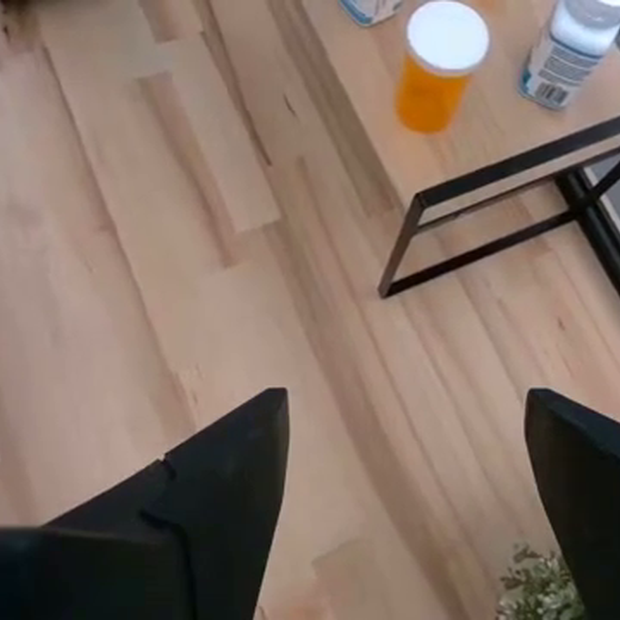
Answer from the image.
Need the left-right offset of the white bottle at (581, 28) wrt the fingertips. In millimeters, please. Maybe 113 mm right.
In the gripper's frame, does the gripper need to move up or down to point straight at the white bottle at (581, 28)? You'd move up.
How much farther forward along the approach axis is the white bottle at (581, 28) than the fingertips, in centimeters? Roughly 25.3 cm.
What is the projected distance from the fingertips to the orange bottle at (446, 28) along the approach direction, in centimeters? About 24.1 cm along the axis.
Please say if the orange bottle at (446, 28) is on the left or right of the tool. Going by the photo, right.
